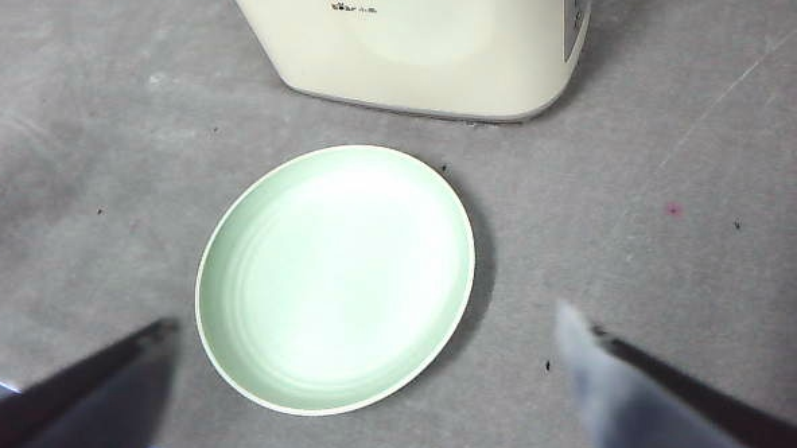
1. Which horizontal direction in the frame should the gripper slide to get away from the toaster?
A. left B. right
A.
2. are the fingers sitting to the left of the pale mint-green plate @ (334,281)?
A. No B. Yes
A.
3. In this photo, which way must the toaster travel vertically to reach the pale mint-green plate @ (334,281): up or down?
A. up B. down
B.
